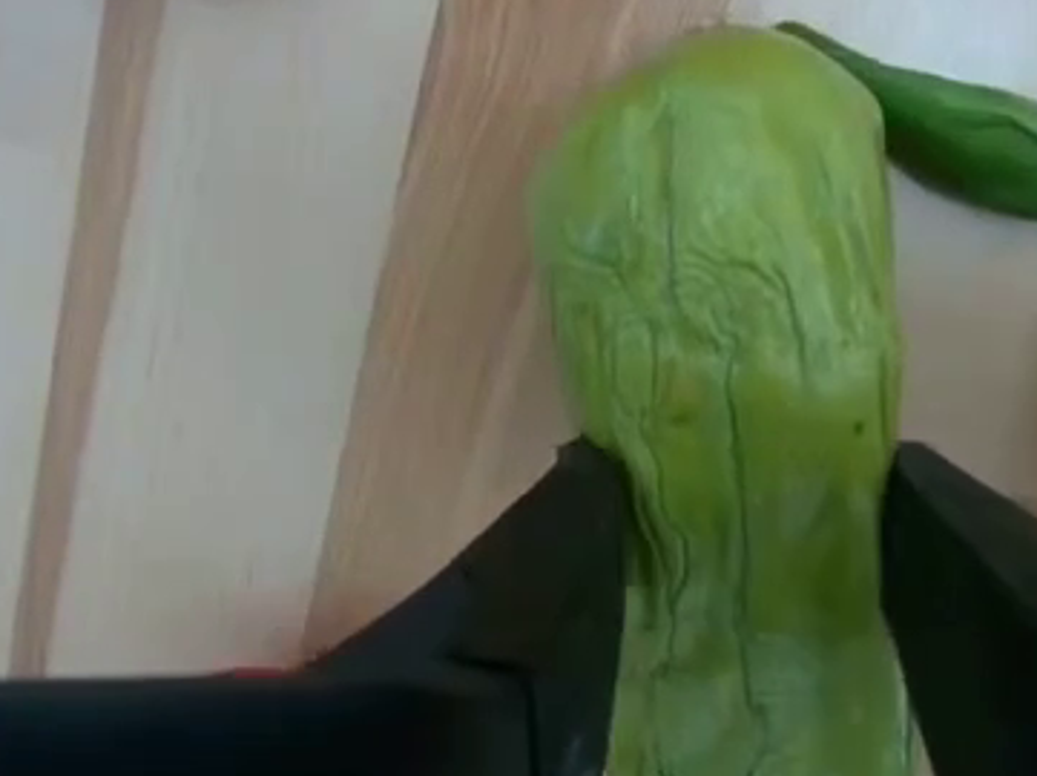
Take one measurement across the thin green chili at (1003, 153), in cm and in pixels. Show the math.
True size: about 1.6 cm
Endpoints: (986, 207), (1022, 95)
Size in the image = sqrt((1022 - 986)^2 + (207 - 95)^2) = 118 px
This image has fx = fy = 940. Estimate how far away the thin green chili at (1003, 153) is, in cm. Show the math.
Distance = focal length * true size / size in the image = 940 * 1.6 / 118 = 12.7 cm
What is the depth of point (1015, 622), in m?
0.070
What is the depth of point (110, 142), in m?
0.131
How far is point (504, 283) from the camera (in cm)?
13.6
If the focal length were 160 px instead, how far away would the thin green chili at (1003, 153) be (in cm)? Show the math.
Distance = focal length * true size / size in the image = 160 * 1.6 / 118 = 2.2 cm
